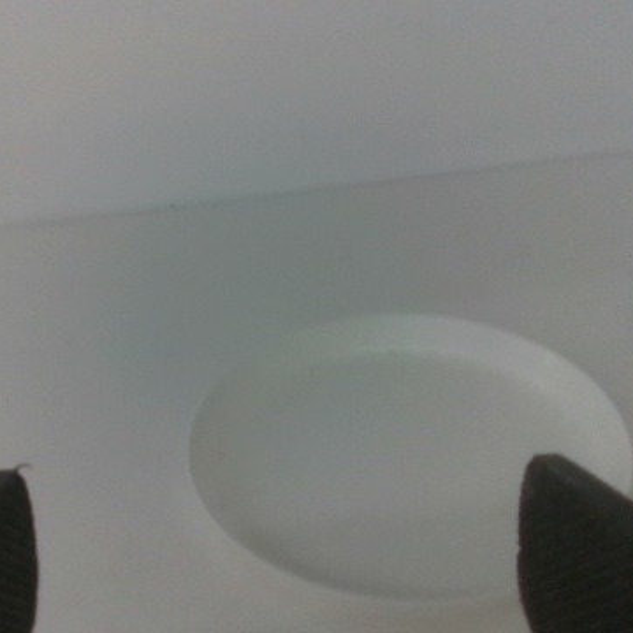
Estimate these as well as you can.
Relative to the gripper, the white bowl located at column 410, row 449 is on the right.
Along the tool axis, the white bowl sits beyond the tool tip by 20.5 cm.
